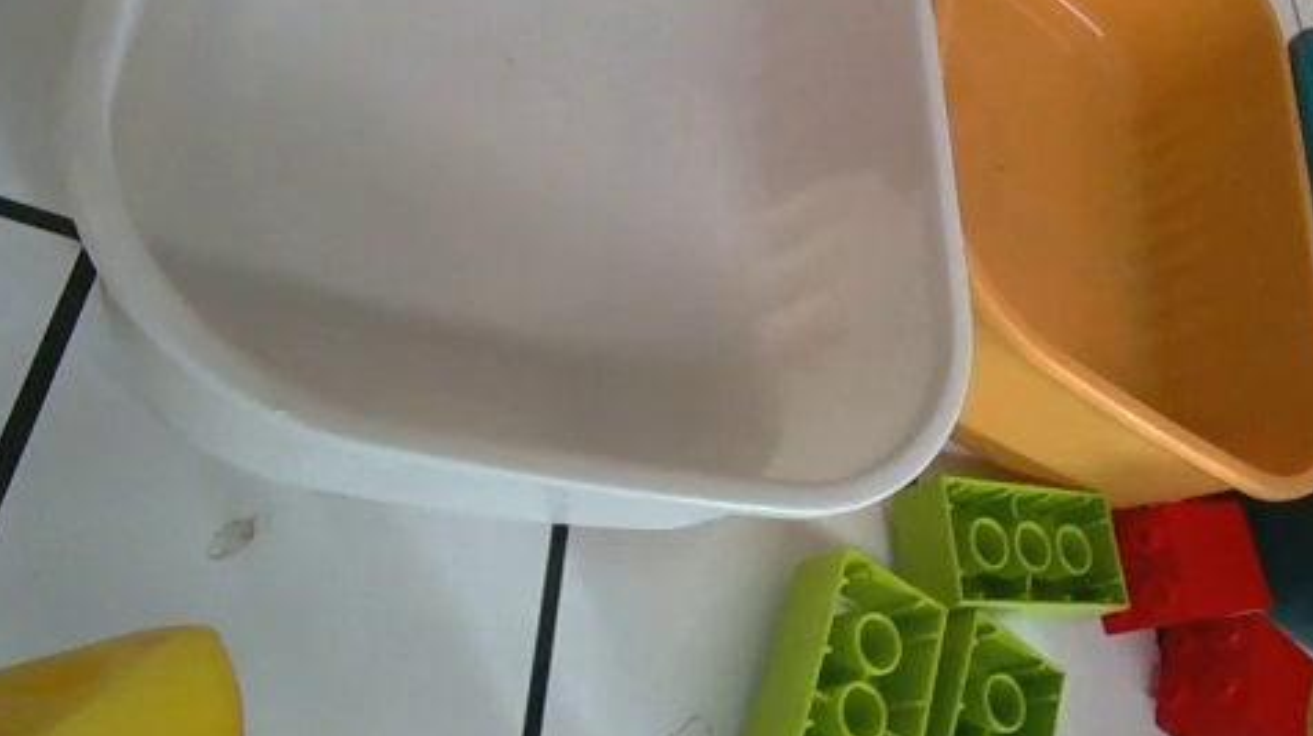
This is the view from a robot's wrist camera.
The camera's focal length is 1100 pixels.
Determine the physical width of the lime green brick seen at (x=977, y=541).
about 1.3 inches
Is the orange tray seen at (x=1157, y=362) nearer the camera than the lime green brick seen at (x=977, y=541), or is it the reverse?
the lime green brick
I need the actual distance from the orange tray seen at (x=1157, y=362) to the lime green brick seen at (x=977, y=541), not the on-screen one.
about 4.9 inches
